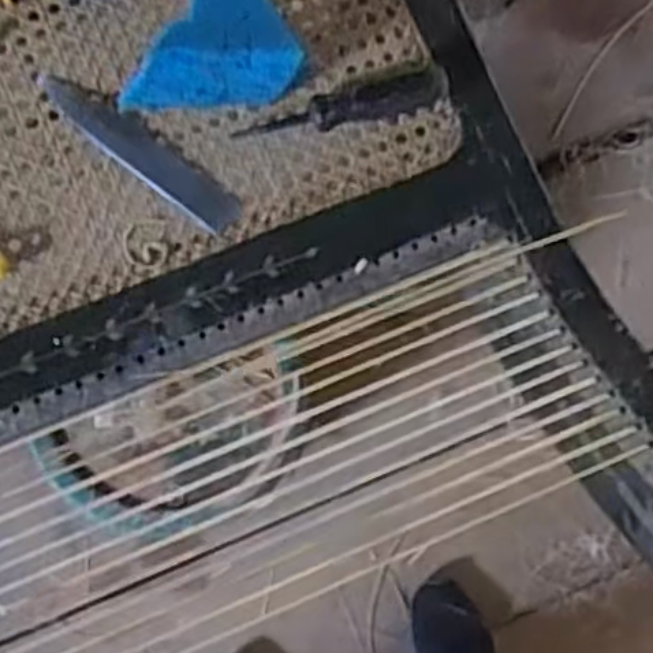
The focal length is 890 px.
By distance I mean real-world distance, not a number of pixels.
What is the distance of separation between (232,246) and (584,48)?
3.327 feet

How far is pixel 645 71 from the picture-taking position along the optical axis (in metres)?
1.385

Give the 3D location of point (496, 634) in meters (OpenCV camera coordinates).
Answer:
(0.230, 0.417, 1.199)

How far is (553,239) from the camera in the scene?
0.544 meters

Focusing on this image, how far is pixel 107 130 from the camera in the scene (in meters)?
0.531

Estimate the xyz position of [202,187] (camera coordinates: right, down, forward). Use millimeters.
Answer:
(-74, -82, 531)

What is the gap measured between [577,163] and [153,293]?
3.195ft

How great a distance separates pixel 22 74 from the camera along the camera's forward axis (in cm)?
53.2

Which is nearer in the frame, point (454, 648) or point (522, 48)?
point (454, 648)

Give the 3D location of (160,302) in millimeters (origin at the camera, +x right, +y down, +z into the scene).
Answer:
(-98, -14, 523)

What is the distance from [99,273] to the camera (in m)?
0.522

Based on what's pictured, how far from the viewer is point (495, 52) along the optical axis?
1374 millimetres

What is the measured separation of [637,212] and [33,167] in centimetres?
102.3

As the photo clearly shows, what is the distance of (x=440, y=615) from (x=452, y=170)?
0.826 meters

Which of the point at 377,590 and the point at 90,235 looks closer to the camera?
the point at 90,235

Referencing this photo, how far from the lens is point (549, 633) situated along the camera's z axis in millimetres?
1206

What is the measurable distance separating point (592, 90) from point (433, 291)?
942 millimetres

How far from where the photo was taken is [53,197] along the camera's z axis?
528 mm

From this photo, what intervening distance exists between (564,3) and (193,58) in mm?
1033

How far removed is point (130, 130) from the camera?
0.532 metres

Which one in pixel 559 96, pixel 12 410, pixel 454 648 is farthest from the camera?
pixel 559 96

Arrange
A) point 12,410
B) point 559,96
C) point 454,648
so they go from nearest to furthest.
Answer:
1. point 12,410
2. point 454,648
3. point 559,96

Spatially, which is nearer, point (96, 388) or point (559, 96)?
point (96, 388)
